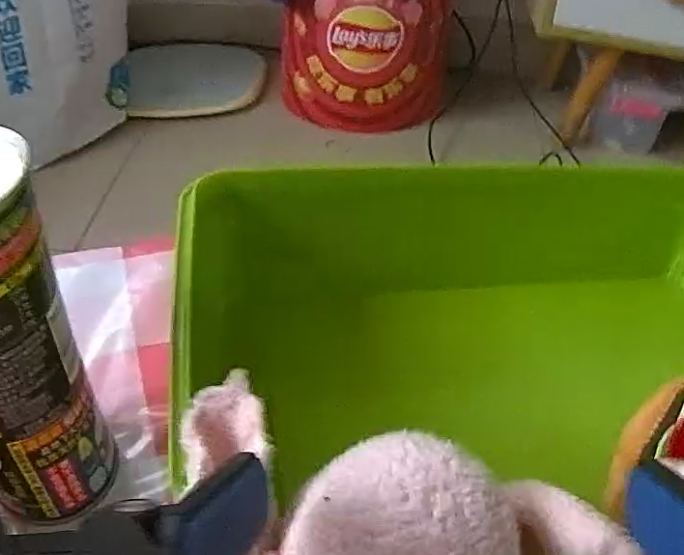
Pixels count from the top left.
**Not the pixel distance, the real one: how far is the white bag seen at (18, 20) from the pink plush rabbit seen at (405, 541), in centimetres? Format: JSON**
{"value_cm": 89.4}

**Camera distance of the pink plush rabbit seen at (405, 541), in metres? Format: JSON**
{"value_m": 0.163}

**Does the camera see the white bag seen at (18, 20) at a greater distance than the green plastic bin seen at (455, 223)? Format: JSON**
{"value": true}

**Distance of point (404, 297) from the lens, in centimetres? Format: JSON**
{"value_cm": 33.0}

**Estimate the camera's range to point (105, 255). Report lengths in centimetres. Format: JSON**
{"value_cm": 34.3}

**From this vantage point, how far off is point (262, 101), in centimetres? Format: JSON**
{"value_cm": 110.8}

